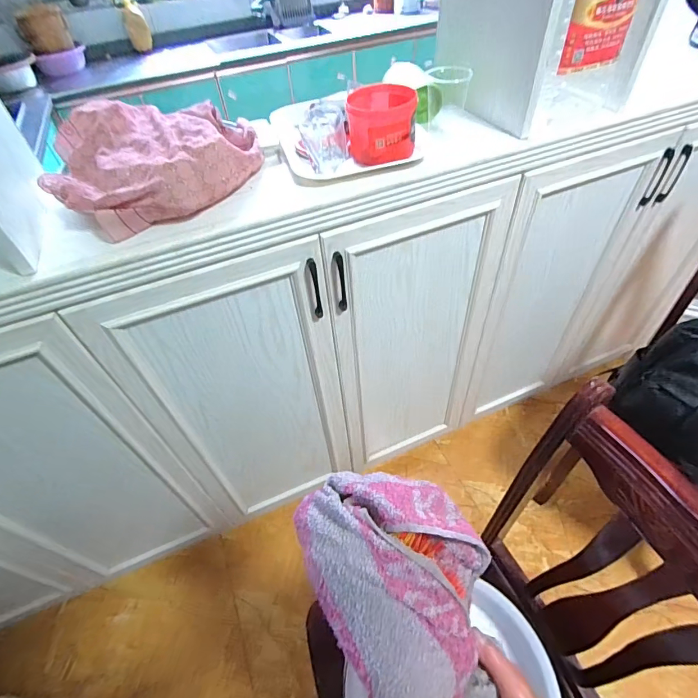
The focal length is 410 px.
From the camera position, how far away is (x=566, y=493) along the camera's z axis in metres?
1.281

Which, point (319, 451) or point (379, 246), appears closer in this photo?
point (379, 246)

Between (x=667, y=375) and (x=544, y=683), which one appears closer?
(x=544, y=683)

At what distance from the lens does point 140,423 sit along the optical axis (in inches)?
31.99

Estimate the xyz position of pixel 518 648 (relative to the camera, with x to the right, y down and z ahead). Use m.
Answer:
(0.253, 0.447, 0.609)

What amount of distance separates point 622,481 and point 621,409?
589 mm

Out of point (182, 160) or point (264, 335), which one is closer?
point (182, 160)

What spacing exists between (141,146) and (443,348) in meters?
0.760

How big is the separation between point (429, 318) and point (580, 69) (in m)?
0.509

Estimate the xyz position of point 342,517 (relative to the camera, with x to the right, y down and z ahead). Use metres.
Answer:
(-0.006, 0.157, 0.380)

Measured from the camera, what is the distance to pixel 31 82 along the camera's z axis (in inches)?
69.86

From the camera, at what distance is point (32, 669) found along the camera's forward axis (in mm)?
1068

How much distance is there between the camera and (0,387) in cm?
65.3

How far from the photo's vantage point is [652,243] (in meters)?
1.068

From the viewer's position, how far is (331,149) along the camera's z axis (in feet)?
2.173

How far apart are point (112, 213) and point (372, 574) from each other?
1.839 feet

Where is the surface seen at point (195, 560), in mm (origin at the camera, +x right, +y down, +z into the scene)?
(-472, 648, 1254)

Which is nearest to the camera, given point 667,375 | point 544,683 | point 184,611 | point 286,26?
point 544,683

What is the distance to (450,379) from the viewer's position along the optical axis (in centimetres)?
114.8

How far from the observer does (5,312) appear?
1.809ft

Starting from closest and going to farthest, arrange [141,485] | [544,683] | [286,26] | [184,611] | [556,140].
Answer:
[544,683] → [556,140] → [141,485] → [184,611] → [286,26]

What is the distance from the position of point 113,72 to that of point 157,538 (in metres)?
2.135

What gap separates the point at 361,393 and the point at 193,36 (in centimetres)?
224.8
